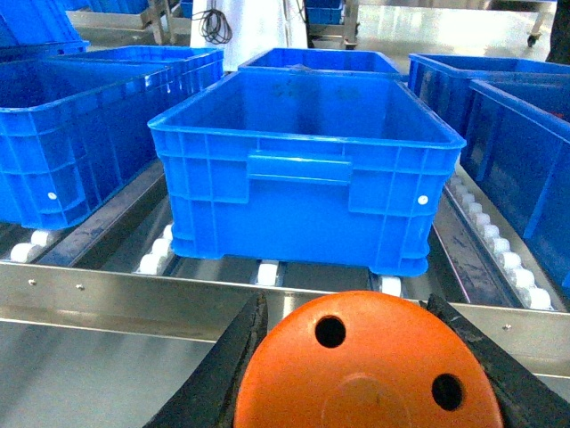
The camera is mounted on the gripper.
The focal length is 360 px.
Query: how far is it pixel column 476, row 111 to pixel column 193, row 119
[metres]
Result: approx 0.555 m
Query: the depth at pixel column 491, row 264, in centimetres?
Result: Estimated at 45.9 cm.
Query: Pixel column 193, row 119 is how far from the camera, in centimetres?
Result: Approximately 45.9 cm.
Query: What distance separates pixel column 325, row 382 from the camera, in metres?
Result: Approximately 0.063 m.
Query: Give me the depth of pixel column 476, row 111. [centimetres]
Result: The camera is 69.8 cm from pixel column 476, row 111.
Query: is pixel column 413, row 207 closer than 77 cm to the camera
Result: Yes
